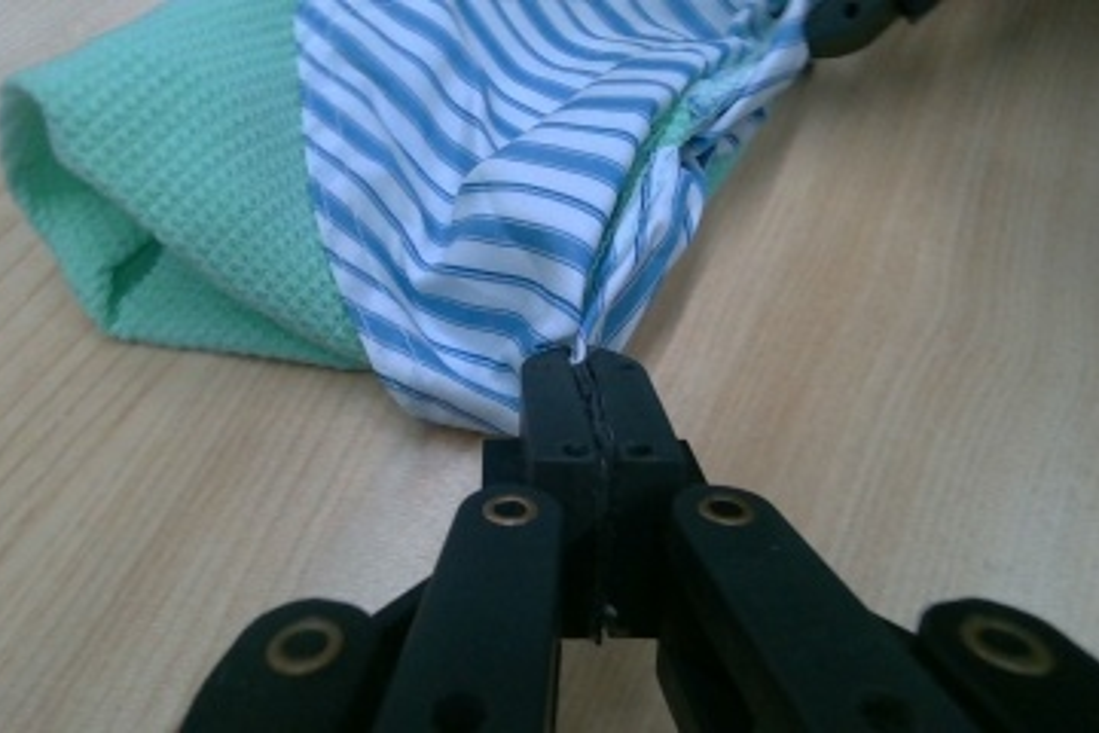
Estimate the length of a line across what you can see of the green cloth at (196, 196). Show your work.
Actual size ≈ 4.6 cm
Edge pixels: (33, 228), (306, 176)
Size in pixels = sqrt((306 - 33)^2 + (228 - 176)^2) = 278 px
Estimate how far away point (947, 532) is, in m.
0.114
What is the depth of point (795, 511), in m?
0.116
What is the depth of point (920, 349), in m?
0.131
